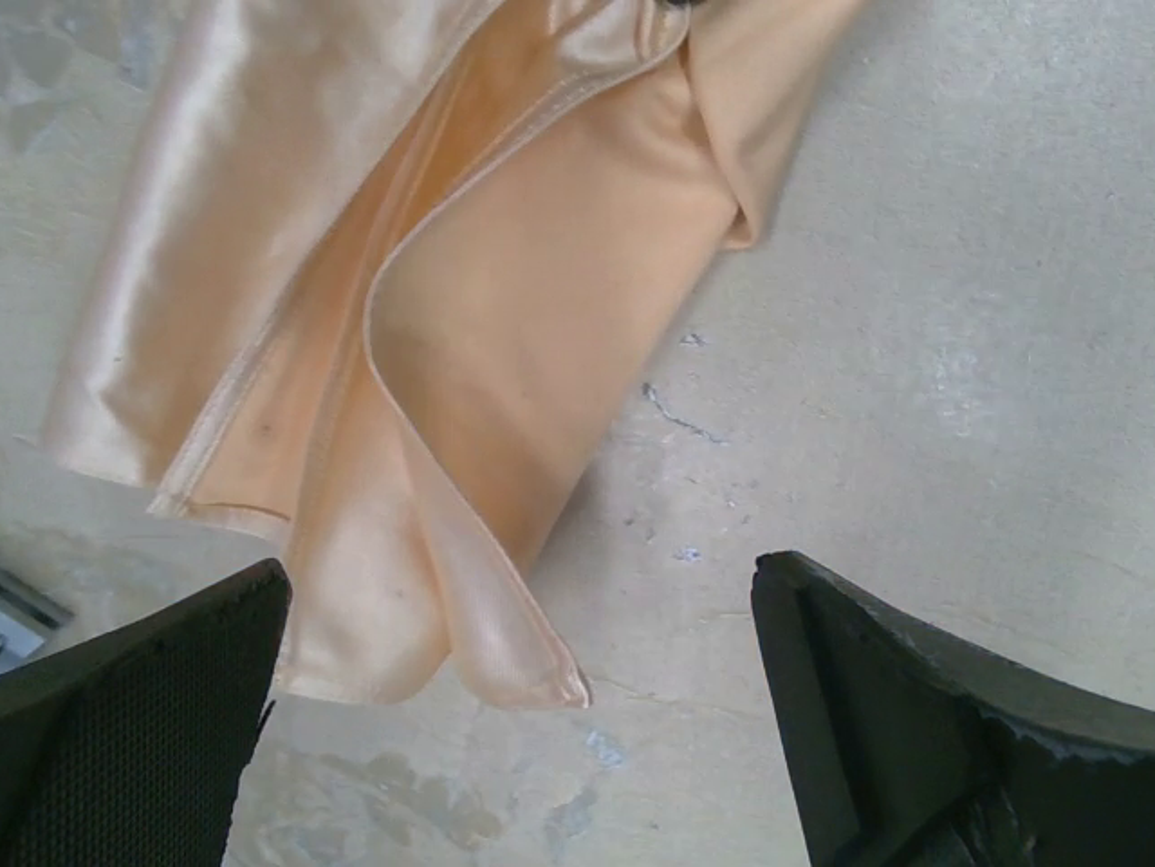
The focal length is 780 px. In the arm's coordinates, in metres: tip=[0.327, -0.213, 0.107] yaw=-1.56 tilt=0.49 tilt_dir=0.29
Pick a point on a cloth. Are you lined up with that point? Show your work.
Cloth: at (446, 181)
Spot straight below the gripper: (590, 419)
Gap right in the image ≈ -0.041 m
Gap up in the image ≈ 0.066 m
Image right, in the arm's axes = (cos(yaw), sin(yaw)) = (cos(-1.56), sin(-1.56)) = (0.011, -1.000)
Image up, in the arm's axes = (-sin(yaw), cos(yaw)) = (1.000, 0.011)
Move = gap right · image right + gap up · image up = -0.041 · (0.011, -1.000) + 0.066 · (1.000, 0.011) = (0.066, 0.042) m
Target = tip + move = (0.327, -0.213) + (0.066, 0.042) = (0.393, -0.171) m
Distance to move = √(0.066² + 0.042²) = 0.078 m
Lined up (within 0.02 m)? 0.078 ≥ 0.02, so no
